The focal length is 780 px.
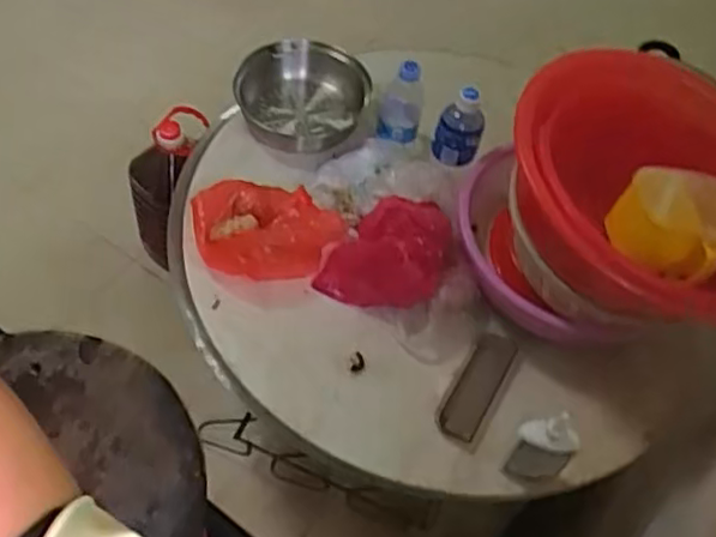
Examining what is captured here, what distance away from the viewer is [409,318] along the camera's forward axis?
1.04m

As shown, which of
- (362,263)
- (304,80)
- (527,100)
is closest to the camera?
(527,100)

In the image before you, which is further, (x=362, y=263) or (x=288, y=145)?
(x=288, y=145)

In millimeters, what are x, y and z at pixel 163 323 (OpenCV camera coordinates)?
(-391, 109, 1563)

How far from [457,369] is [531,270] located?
15.7 cm

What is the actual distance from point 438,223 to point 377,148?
195mm

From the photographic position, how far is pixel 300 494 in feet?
4.57

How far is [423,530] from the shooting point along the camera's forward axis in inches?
50.44

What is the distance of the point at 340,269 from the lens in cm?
106.4

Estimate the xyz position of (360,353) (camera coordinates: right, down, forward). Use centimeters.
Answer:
(0.2, 10.9, 103.4)

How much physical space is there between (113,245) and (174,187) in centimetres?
40.5

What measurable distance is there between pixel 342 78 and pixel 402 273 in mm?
416

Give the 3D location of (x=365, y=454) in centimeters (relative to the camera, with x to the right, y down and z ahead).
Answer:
(0.8, 22.3, 96.4)

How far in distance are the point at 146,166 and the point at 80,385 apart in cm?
54.4

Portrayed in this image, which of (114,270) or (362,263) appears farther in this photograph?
(114,270)

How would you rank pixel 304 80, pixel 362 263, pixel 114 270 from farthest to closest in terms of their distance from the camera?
pixel 114 270 > pixel 304 80 > pixel 362 263

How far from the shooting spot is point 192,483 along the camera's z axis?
87.0 centimetres

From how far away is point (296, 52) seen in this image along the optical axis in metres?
1.27

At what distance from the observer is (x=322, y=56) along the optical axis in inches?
50.22

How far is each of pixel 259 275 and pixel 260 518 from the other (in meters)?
0.56

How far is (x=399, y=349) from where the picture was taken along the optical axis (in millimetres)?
1043

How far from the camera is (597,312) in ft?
3.16

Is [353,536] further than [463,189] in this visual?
Yes
